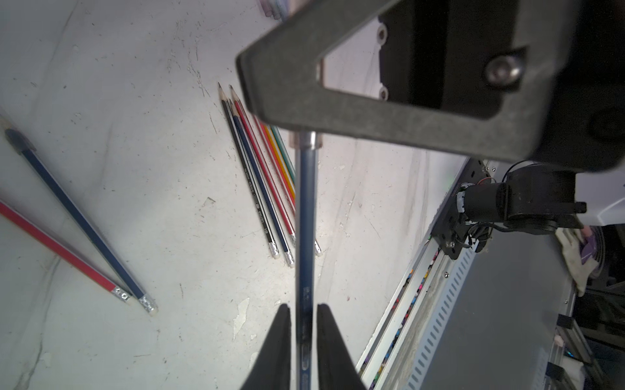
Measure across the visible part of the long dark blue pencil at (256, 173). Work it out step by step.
Actual size ≈ 18.6 cm
Endpoints: (229, 101), (292, 266)
Size in pixels = √((292 − 229)² + (266 − 101)²) = 177 px
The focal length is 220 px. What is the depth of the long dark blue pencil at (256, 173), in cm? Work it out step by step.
Distance = focal length × actual size / size in pixels = 220 × 18.6 / 177 = 23.1 cm
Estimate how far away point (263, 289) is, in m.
0.242
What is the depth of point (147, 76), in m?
0.208
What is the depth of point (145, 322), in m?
0.195
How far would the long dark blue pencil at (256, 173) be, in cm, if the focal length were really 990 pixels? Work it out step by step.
Distance = focal length × actual size / size in pixels = 990 × 18.6 / 177 = 104.0 cm
